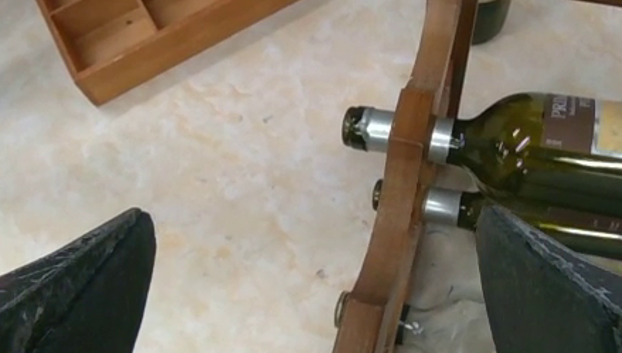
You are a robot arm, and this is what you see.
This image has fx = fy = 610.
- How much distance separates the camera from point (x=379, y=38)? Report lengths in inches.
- 23.3 in
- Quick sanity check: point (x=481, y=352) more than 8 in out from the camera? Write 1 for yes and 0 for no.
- 1
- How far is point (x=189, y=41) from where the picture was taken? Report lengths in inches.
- 23.3 in
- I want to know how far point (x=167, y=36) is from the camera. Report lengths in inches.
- 22.5 in
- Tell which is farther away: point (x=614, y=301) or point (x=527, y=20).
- Point (x=527, y=20)
